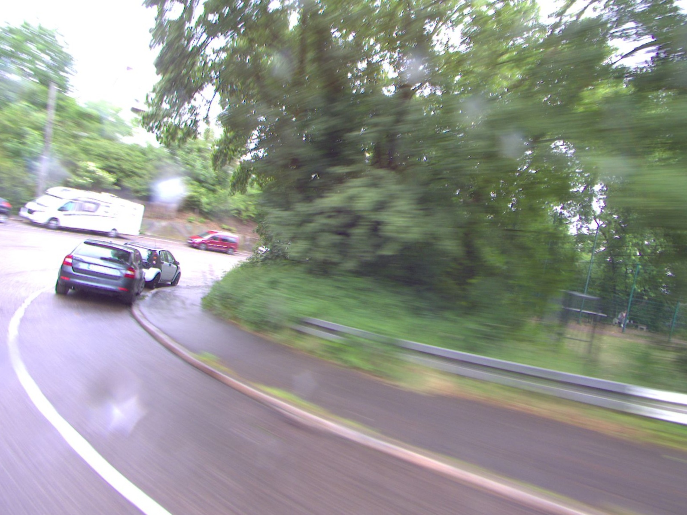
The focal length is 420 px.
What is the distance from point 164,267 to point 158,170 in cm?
2972

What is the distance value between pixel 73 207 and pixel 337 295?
2757cm

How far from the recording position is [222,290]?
11168mm

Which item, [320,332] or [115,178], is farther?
[115,178]

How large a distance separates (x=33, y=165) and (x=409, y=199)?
116 feet

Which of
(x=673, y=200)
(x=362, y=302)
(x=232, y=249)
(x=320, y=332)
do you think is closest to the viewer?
(x=673, y=200)

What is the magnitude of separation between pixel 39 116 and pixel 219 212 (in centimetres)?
1646

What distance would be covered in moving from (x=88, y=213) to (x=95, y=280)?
23.0 m

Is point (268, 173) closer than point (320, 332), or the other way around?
point (320, 332)

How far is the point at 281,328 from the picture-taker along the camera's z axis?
8725mm

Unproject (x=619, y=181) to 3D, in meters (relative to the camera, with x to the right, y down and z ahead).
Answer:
(3.39, -0.89, 5.04)

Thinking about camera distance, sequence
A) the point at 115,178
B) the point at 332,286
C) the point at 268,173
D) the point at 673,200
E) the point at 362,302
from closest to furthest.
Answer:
the point at 673,200
the point at 362,302
the point at 332,286
the point at 268,173
the point at 115,178

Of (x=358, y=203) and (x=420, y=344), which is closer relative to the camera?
(x=420, y=344)

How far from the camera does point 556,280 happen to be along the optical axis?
9076mm

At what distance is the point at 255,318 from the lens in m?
8.84

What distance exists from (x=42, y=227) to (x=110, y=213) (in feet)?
13.8

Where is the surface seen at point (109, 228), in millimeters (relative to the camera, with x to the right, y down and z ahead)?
(-16918, -2019, 31832)

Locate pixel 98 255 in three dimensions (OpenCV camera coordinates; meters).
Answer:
(-5.92, -0.05, 10.66)

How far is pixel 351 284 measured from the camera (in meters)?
8.70

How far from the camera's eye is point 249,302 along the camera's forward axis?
942 cm

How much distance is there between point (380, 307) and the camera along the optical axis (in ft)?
26.8

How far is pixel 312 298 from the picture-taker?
8.48 metres

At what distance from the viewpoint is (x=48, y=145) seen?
31.2 m
